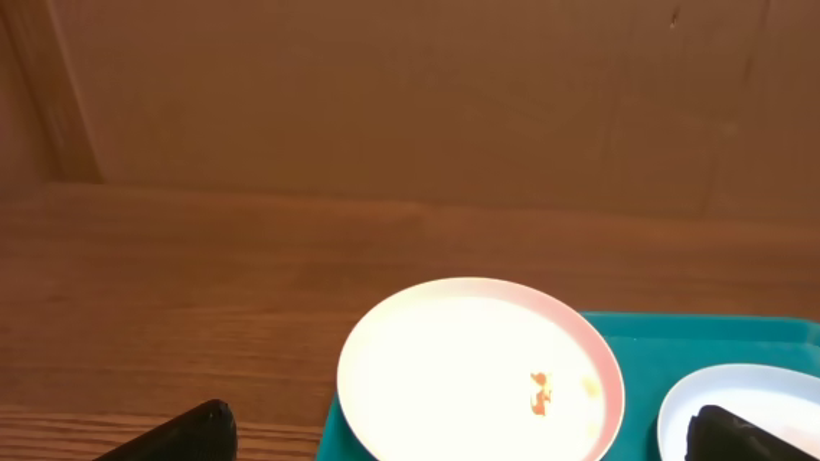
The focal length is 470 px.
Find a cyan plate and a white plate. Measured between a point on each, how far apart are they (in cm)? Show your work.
Cyan plate: pixel (786, 409), depth ≈ 32.2 cm
White plate: pixel (476, 382), depth ≈ 32.6 cm
Gap across the image ≈ 21.6 cm
Depth gap = 32.6 - 32.2 = 0.4 cm
Distance = sqrt(gap across the image^2 + depth gap^2) = sqrt(21.6^2 + 0.4^2) = 21.6 cm
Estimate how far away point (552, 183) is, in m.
0.608
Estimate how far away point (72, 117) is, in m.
0.576
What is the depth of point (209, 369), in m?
0.336
